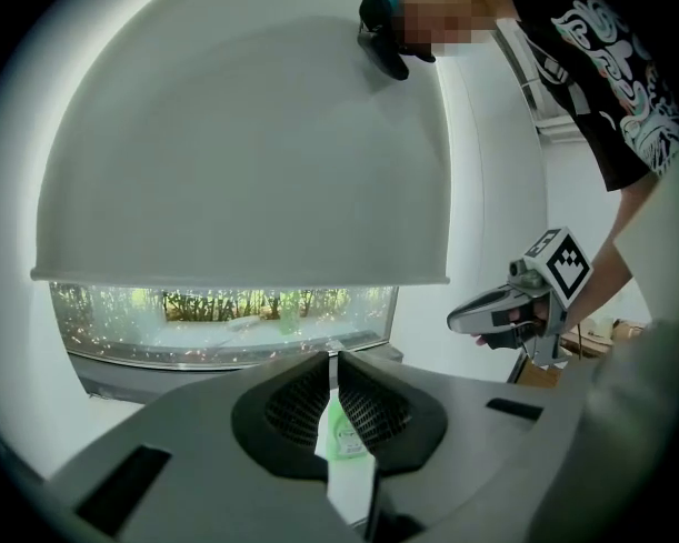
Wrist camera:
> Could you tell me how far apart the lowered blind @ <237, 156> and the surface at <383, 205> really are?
21.2 cm
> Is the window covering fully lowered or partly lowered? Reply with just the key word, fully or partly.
Partly
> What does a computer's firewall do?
Filters network traffic
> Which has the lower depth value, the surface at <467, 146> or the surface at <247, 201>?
The surface at <247, 201>
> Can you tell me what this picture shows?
A gripper's wide-angle camera faces a window with a pale roller blind, while a person in a black patterned T-shirt on the right holds a grey handheld device with a black-and-white square marker on it.
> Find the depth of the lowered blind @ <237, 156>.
15.4 cm
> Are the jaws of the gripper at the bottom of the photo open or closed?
The gripper's jaws look closed, or very nearly so.
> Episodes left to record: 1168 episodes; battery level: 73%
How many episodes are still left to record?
There are 1168 episodes left to record.
